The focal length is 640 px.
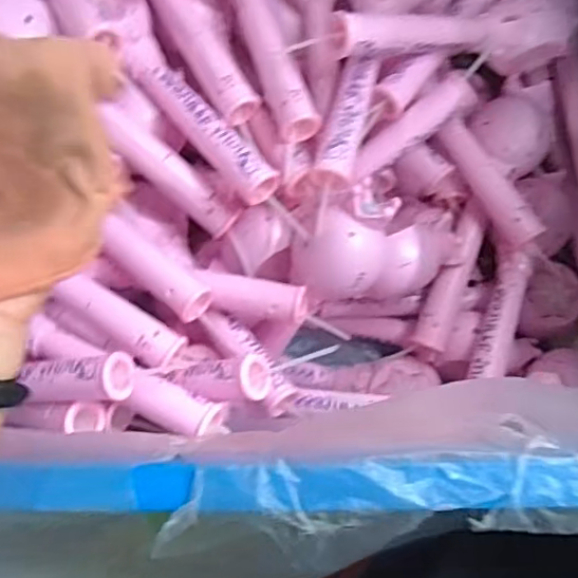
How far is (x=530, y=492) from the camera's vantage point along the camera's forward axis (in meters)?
0.316

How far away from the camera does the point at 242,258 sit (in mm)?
613

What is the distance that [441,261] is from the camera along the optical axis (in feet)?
2.073

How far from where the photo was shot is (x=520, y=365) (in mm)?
664

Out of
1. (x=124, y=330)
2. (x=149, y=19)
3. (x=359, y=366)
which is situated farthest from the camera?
(x=359, y=366)

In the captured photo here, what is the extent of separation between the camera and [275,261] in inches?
24.18

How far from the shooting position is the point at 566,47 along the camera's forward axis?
671 millimetres

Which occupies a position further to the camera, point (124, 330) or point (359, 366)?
point (359, 366)

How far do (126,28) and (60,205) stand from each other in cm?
34.5

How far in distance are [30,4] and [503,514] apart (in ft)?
1.790

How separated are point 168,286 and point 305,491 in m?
0.284

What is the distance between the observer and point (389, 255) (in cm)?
61.2

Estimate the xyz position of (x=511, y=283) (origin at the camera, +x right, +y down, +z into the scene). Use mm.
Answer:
(224, -6, 641)

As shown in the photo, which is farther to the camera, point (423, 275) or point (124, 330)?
point (423, 275)

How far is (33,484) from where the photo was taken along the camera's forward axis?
0.325 meters

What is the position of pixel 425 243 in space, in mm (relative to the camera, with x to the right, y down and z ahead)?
(131, -44, 613)

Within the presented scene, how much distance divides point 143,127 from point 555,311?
18.26 inches

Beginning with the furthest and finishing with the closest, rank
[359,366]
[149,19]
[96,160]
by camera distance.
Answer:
[359,366]
[149,19]
[96,160]

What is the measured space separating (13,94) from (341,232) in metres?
0.301

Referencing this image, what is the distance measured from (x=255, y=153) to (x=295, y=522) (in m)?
0.339

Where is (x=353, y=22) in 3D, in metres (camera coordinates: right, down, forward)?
(0.054, -0.223, 0.531)

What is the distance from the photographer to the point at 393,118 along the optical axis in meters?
0.608
